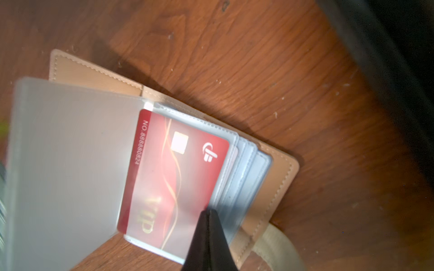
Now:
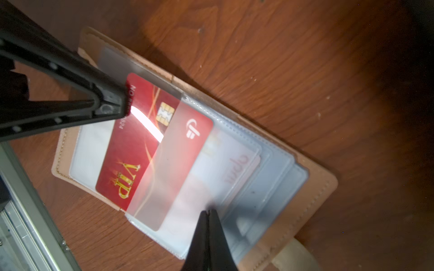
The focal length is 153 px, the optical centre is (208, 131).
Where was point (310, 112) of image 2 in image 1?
[268, 111]
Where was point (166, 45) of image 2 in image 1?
[140, 50]
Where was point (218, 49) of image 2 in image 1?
[186, 53]
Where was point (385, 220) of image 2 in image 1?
[336, 208]
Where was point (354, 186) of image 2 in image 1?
[309, 178]
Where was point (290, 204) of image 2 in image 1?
[254, 196]
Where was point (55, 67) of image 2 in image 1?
moved
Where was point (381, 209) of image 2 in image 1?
[332, 198]
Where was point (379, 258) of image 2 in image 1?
[332, 243]
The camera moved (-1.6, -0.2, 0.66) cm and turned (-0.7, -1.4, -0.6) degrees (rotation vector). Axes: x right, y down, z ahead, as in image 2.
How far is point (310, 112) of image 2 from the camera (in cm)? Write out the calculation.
Match in image 1: (268, 111)
Lens distortion: small
With the camera's turn undone = (268, 111) rotated by (0.7, 1.4, 0.6) degrees = (273, 110)
Parallax in x = 273 - 310 = -37 px
Pixels from centre = 273 - 208 = 65 px
Depth = (focal length × move right - pixels from centre × move ahead) / parallax = (153 × (-1.6) - 65 × 0.66) / (-37) = (-244.8 - 42.9) / (-37) = -287.7 / (-37) = 7.8 cm
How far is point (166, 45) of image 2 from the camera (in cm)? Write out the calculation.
Match in image 1: (140, 50)
Lens distortion: small, but non-square pixels can throw off triangulation
Depth ≈ 9.6 cm
